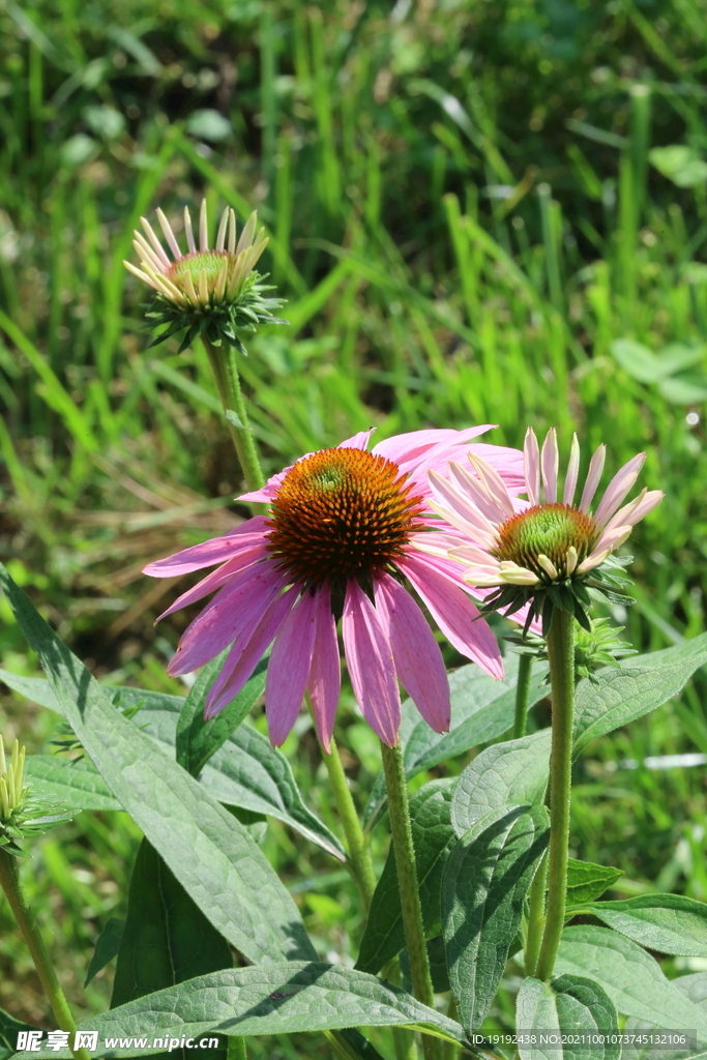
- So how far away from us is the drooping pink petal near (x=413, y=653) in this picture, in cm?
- Close to 40.8 centimetres.
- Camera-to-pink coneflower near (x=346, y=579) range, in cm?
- Looks like 42.7 centimetres.
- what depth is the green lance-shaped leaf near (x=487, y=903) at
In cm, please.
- I'd estimate 39.8 centimetres.
